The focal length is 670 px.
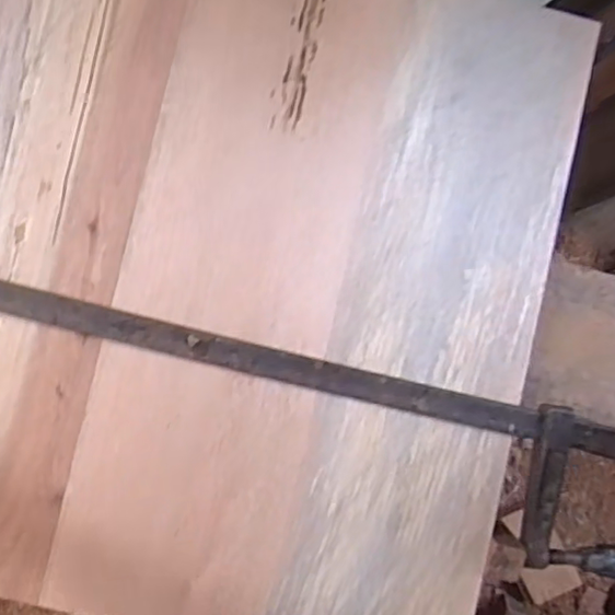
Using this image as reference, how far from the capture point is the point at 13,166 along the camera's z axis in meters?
0.62

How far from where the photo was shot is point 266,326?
2.171ft

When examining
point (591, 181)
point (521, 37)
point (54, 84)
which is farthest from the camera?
point (591, 181)

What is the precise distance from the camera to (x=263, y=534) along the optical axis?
0.66m

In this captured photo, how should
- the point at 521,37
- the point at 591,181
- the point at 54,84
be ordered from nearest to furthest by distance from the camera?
the point at 54,84 → the point at 521,37 → the point at 591,181

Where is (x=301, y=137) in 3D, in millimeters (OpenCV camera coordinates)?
(-7, -171, 669)

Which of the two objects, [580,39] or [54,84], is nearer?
[54,84]

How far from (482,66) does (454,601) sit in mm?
535

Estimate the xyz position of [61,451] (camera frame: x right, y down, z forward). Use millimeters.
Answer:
(-238, 139, 630)

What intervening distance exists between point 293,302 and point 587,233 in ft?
2.39

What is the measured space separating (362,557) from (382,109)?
44.6 centimetres

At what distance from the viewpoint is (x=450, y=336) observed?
0.69m

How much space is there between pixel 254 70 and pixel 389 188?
179 millimetres

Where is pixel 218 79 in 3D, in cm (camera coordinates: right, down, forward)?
(-8.9, -22.6, 65.2)

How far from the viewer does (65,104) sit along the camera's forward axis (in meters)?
0.63

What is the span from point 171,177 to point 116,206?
0.06 metres

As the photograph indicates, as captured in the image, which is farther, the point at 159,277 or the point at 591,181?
the point at 591,181

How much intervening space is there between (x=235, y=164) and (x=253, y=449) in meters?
0.28

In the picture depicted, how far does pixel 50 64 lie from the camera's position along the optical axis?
632 millimetres

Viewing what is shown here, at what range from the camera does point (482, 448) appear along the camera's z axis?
69.1cm

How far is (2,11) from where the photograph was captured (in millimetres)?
621

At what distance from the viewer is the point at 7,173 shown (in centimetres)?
62.3

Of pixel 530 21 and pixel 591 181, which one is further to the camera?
pixel 591 181
